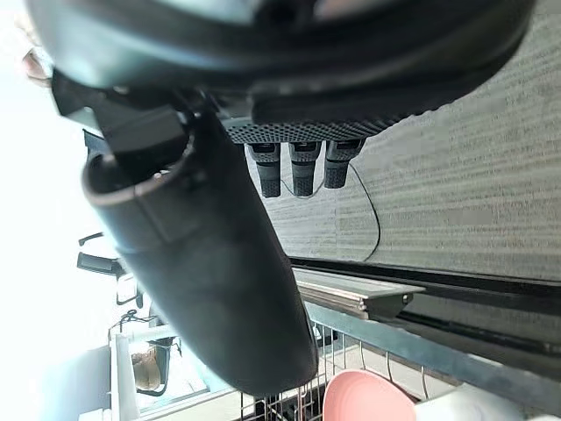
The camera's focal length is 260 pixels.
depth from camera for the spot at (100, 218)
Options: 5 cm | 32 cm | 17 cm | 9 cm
5 cm
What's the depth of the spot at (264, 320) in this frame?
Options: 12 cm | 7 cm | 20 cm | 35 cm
7 cm
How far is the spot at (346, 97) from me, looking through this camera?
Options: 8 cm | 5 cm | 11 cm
5 cm
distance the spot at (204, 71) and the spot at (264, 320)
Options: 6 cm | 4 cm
6 cm
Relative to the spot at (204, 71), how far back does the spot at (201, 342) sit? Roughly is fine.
2 cm
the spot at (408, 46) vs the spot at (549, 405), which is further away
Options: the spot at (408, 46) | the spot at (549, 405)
the spot at (549, 405)
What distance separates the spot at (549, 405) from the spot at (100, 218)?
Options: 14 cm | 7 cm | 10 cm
14 cm
